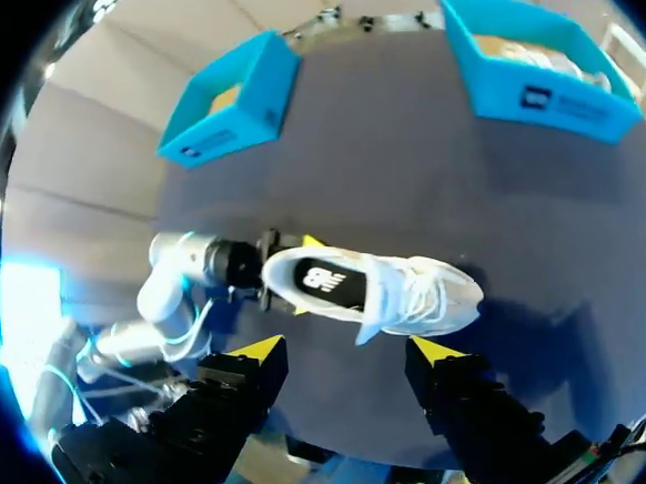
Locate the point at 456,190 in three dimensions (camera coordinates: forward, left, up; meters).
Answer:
(0.308, -0.201, 0.082)

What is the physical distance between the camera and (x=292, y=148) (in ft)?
1.507

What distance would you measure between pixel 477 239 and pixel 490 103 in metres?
0.230

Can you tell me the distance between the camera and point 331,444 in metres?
0.326

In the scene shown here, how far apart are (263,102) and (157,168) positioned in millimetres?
736

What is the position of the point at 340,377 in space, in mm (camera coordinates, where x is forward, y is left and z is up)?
(343, -24, -227)

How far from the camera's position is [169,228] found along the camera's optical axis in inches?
25.83

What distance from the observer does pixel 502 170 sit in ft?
0.908

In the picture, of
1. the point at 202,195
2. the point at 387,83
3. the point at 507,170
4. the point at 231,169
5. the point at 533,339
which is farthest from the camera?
the point at 202,195

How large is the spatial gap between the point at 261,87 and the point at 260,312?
18.39 inches

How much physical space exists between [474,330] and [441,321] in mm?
97

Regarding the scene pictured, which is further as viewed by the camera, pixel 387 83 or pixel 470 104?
pixel 387 83

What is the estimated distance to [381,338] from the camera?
32.6 cm

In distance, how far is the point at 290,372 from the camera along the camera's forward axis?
1.265 feet

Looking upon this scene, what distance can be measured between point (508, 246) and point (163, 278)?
0.574 metres

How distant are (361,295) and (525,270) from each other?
253 millimetres

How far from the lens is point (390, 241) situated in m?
0.344

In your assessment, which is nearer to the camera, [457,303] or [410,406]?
[457,303]

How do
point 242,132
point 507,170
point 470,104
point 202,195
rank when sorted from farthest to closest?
point 202,195 > point 242,132 > point 470,104 > point 507,170

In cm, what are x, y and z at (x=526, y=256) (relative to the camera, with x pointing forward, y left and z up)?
(24.6, -29.6, -1.8)

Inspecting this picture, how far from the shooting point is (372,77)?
1.335ft

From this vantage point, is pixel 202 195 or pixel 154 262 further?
pixel 202 195

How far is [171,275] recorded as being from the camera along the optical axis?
0.367m
